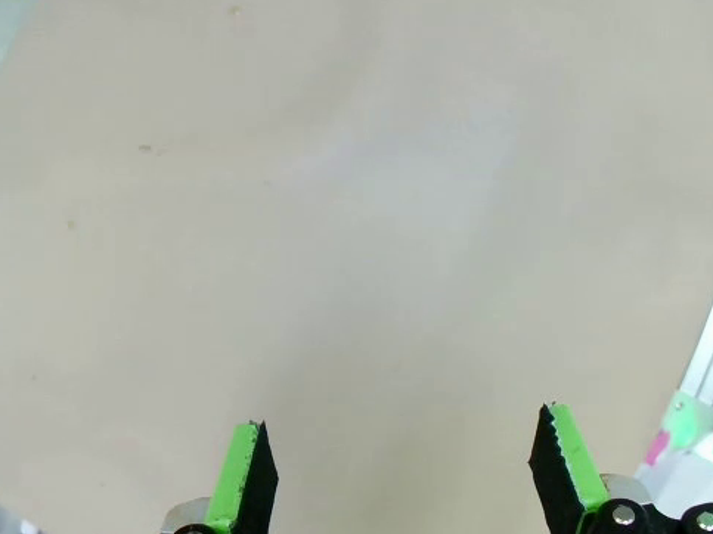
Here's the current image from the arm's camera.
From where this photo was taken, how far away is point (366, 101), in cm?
35.5 centimeters
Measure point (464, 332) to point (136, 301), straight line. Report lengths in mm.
229 millimeters
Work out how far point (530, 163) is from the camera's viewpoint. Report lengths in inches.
14.0 inches
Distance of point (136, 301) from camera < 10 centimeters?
no
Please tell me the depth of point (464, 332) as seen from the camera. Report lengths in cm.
35.6 centimeters
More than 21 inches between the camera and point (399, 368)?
no
